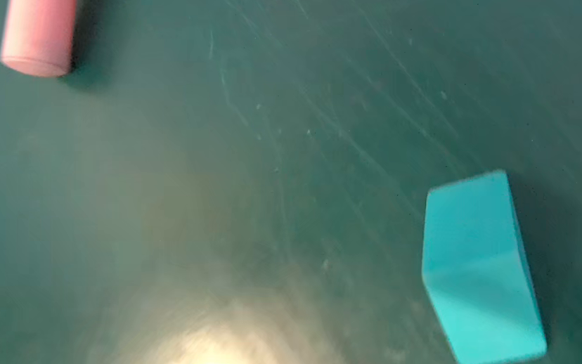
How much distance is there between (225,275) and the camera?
0.678 ft

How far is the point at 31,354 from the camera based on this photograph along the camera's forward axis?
25.1 cm

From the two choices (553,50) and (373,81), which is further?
(373,81)

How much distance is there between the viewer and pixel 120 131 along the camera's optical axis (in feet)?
0.81

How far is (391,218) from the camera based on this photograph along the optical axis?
17.3 centimetres

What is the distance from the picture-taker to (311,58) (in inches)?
7.95

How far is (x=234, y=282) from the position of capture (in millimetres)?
204

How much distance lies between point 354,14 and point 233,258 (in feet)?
0.35

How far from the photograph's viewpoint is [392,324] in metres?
0.17

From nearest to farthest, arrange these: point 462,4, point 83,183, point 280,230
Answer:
point 462,4 → point 280,230 → point 83,183

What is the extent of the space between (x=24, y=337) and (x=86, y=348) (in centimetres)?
3.6

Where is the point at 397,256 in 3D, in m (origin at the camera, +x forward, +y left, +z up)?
(0.170, -0.040, -0.025)

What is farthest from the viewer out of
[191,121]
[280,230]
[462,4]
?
[191,121]

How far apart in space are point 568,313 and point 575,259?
0.054 feet

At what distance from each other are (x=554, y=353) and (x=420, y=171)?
0.241ft

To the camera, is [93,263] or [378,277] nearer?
[378,277]

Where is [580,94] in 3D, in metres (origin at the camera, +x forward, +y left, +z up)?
(0.144, -0.100, 0.028)

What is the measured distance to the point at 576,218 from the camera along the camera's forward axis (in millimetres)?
140

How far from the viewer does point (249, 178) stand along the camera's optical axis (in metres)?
0.21

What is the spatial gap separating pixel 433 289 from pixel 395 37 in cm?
10.2

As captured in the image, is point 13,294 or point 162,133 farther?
point 13,294

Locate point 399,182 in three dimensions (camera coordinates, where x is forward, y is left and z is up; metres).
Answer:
(0.174, -0.042, 0.000)

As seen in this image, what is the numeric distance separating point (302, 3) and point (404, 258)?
112 millimetres
